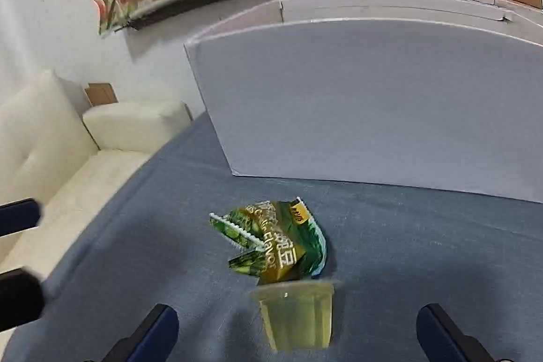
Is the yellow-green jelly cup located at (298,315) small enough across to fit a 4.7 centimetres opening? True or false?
true
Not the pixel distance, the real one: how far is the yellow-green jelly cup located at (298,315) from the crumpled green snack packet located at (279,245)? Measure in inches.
roughly 1.5 inches
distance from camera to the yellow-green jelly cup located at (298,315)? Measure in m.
roughly 0.128 metres
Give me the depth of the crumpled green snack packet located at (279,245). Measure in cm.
roughly 14.7 centimetres
